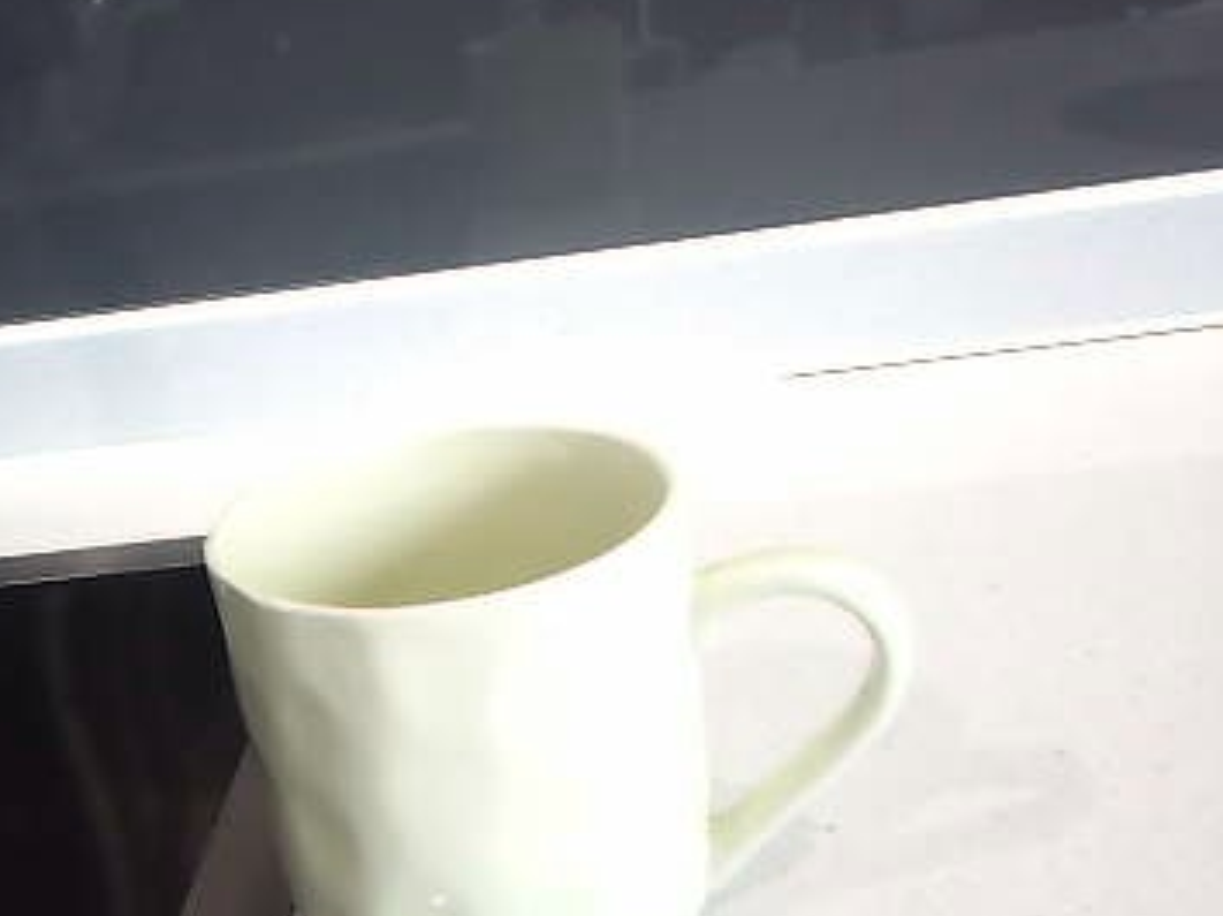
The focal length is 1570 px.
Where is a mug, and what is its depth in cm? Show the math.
Pixel: (471, 724)
Edges: (274, 792), (903, 614)
Size in the image = sqrt((903 - 274)**2 + (792 - 614)**2) = 654 px
True size ~ 11.9 cm
Distance from the camera = focal length * true size / size in the image = 1570 * 11.9 / 654 = 28.6 cm
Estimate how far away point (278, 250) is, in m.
0.629
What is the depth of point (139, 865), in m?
0.540
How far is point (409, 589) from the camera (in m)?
0.330
